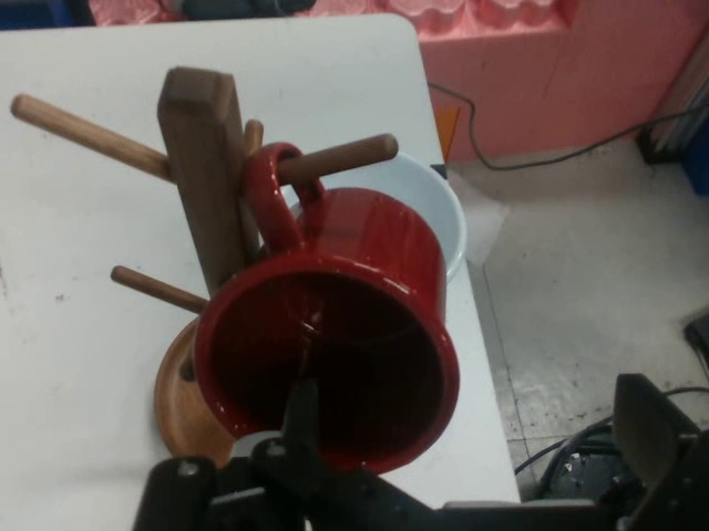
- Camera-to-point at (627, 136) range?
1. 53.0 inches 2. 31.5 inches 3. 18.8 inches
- 1
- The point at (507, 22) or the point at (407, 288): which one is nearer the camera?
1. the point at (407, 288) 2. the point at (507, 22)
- 1
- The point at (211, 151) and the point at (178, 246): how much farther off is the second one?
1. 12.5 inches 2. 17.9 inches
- 1
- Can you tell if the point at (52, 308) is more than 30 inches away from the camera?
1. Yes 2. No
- 2
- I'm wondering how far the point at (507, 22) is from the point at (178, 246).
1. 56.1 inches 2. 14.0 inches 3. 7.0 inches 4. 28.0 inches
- 4
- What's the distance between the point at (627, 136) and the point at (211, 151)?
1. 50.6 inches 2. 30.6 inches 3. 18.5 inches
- 1
